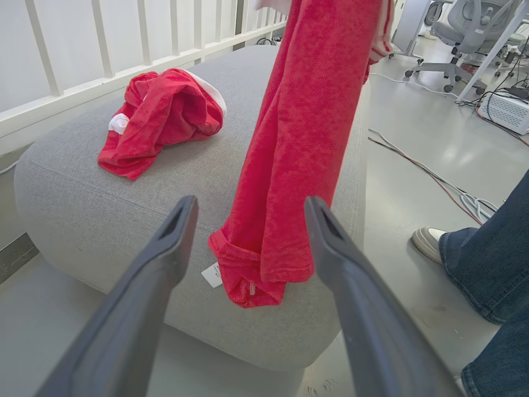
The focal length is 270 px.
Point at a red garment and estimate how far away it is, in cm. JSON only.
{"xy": [172, 111], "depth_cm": 33.9}
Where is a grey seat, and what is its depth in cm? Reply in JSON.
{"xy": [91, 213], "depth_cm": 35.9}
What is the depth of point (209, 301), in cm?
34.6
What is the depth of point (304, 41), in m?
0.19
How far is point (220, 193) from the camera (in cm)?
34.6
